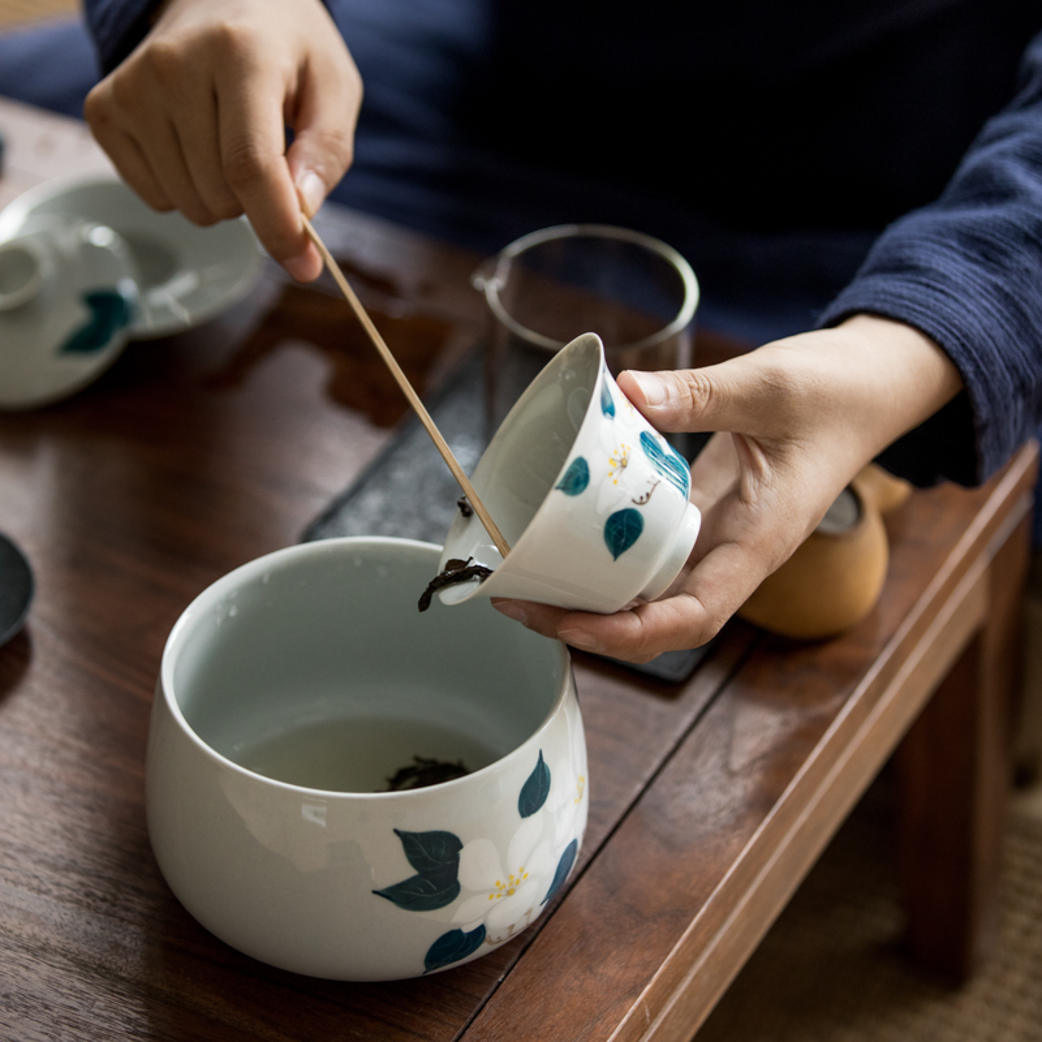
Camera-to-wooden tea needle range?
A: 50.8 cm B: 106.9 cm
A

